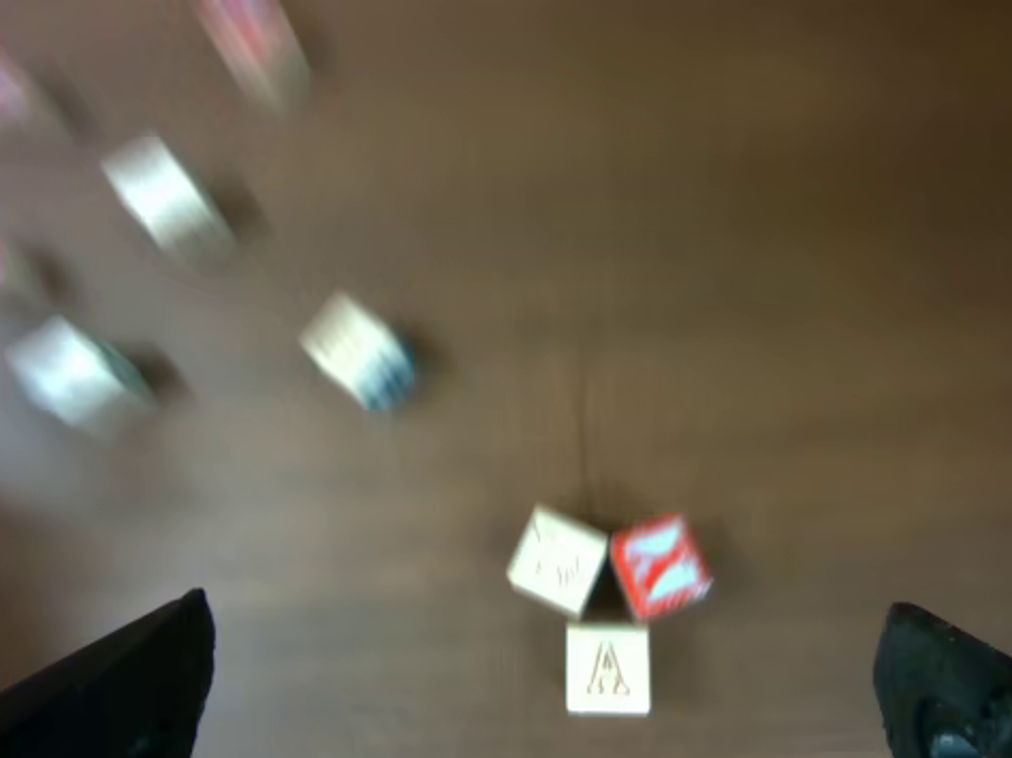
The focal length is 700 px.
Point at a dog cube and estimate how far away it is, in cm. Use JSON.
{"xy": [605, 648], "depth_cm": 25.5}
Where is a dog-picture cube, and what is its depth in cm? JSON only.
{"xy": [562, 547], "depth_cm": 26.5}
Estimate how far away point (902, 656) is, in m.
0.089
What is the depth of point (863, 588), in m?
0.279
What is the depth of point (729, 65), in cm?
35.4
